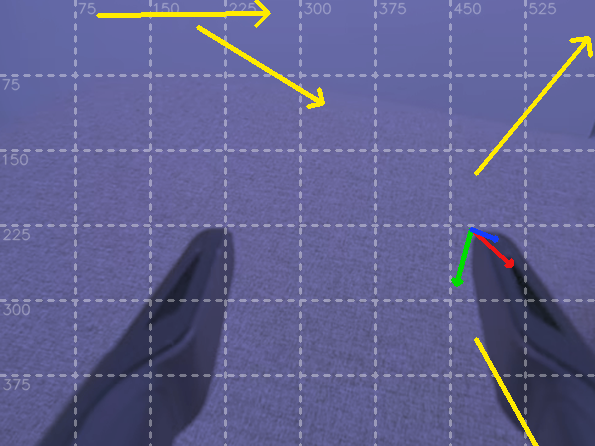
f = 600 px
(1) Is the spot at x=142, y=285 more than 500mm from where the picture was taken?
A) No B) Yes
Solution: A)
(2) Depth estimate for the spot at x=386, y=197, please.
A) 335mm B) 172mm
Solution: A)
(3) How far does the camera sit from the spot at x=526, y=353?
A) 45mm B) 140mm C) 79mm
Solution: C)
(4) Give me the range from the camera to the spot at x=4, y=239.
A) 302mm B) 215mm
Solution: A)
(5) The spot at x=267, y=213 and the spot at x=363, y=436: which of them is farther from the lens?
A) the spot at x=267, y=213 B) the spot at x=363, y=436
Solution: A)
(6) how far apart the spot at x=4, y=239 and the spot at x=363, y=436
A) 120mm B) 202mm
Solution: B)
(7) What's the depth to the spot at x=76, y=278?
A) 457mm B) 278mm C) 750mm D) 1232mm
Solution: B)
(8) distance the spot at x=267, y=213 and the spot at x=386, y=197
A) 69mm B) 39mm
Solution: A)
